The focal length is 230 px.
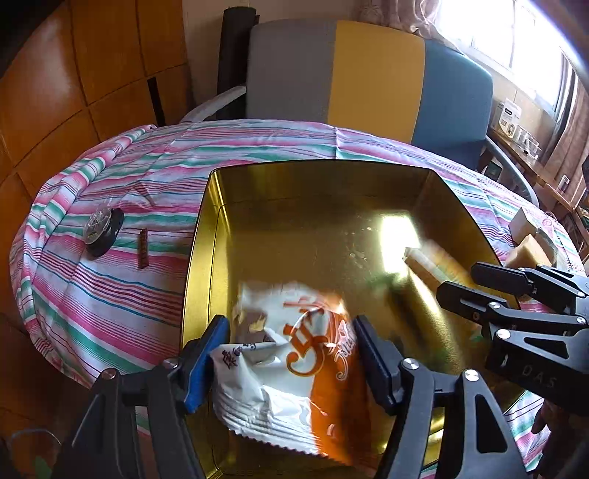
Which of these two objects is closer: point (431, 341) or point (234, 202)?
point (431, 341)

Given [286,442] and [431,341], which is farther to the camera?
[431,341]

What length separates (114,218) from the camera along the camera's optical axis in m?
0.234

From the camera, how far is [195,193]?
0.272m

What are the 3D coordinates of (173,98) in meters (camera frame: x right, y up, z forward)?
(-0.638, 0.874, 0.896)

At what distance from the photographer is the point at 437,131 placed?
68.5cm

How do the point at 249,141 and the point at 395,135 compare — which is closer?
the point at 249,141

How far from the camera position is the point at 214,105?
2.067ft

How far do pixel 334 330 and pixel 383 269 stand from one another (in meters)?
0.130

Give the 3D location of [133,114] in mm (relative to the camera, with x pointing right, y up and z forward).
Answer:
(-714, 655, 691)

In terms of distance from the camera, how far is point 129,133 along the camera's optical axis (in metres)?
0.432

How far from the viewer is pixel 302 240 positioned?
220 millimetres

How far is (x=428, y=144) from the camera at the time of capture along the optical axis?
736mm

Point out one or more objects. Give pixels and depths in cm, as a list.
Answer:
- thin brown stick packet [142,248]: 22.1 cm
- square gold metal tin [206,228]: 18.8 cm

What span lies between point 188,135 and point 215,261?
35.6 cm

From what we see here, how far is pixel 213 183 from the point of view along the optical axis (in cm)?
21.0

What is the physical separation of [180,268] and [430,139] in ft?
3.293

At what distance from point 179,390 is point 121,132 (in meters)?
1.099
